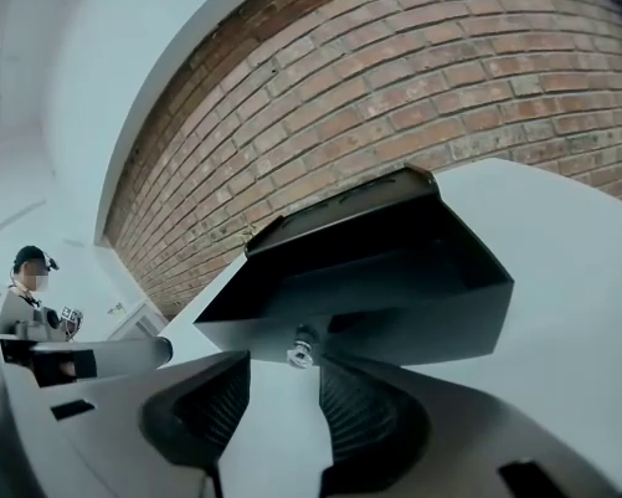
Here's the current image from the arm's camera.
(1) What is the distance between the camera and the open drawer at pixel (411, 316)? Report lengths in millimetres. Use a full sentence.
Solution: The distance from the camera to the open drawer at pixel (411, 316) is 94mm.
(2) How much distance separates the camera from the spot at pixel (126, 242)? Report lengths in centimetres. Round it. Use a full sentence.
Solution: The distance between the lens and the spot at pixel (126, 242) is 104cm.
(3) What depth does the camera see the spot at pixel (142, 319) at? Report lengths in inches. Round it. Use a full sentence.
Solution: Along the camera's viewing axis, the spot at pixel (142, 319) is 35in out.
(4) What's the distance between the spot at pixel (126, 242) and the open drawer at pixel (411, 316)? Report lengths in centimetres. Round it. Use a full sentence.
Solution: A straight line from the spot at pixel (126, 242) to the open drawer at pixel (411, 316) would be 174cm long.
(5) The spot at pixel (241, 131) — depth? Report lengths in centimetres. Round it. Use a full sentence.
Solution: Looking through the camera, the spot at pixel (241, 131) is about 50cm away.
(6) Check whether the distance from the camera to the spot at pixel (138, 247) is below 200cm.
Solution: Yes
